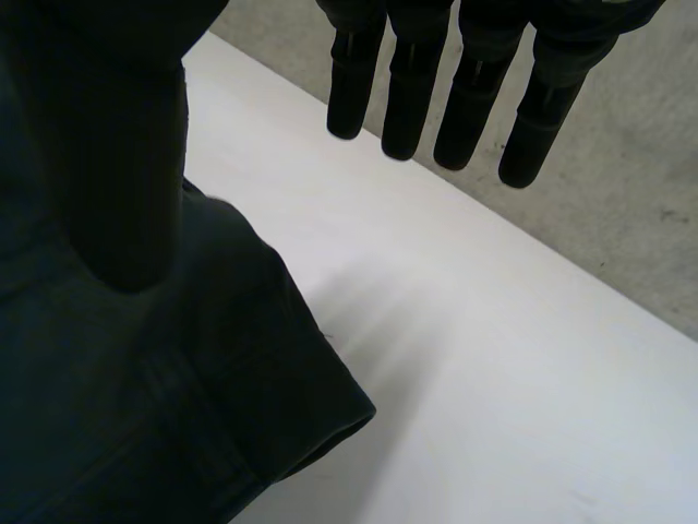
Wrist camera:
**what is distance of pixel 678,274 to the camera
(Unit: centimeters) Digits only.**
51.1

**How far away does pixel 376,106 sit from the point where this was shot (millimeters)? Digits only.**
625

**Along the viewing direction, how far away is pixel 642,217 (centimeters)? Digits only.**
51.0

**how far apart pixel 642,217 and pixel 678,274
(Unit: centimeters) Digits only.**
8.1

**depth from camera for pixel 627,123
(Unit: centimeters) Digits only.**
48.7

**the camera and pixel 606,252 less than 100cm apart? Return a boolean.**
true

